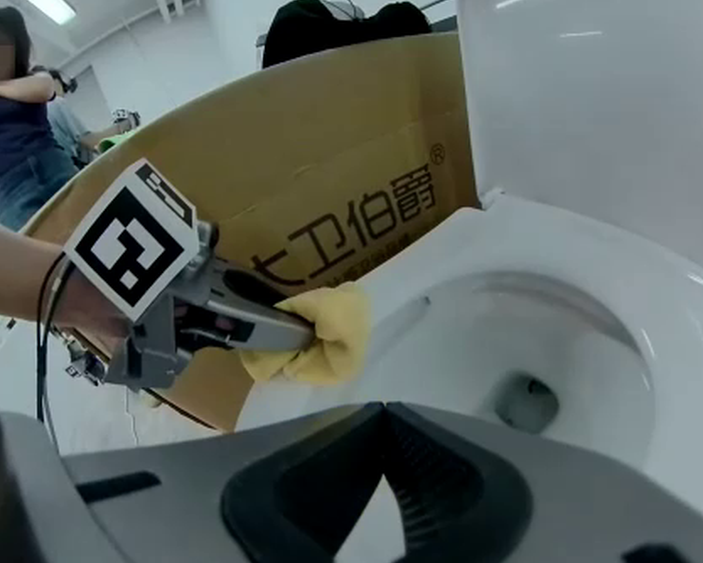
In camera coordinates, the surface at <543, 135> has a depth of 19.4 cm.
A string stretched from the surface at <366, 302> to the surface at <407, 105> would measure 29.1 cm.
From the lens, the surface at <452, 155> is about 38.6 cm away.
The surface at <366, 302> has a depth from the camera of 23.4 cm.
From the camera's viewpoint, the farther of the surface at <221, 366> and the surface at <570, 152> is the surface at <221, 366>.
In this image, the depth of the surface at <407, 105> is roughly 31.5 cm.
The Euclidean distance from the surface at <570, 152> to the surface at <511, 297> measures 19.0 cm.
